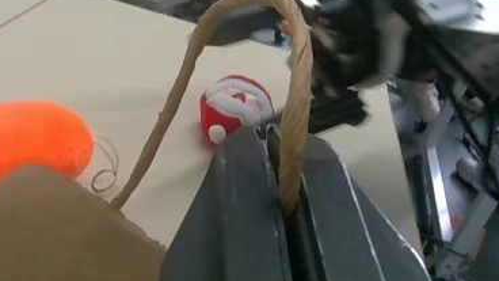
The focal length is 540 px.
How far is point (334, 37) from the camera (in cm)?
31.7
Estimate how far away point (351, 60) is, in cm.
32.2
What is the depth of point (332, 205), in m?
0.069
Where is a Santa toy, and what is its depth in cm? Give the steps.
Pixel: (235, 101)
Edges: (201, 121), (264, 88)
Apparent span = √((264 - 201)² + (121 - 88)²) = 71 px
True span ≈ 5.9 cm
Distance = focal length · true span / apparent span = 540 · 5.9 / 71 = 44.9 cm
